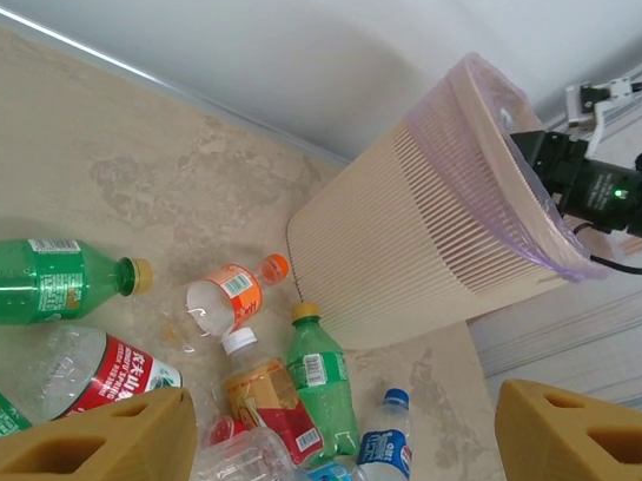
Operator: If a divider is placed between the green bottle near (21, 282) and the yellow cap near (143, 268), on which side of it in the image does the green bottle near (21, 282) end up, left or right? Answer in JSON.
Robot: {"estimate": "left"}
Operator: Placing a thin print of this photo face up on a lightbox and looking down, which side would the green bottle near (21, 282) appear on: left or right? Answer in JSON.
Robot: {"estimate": "left"}
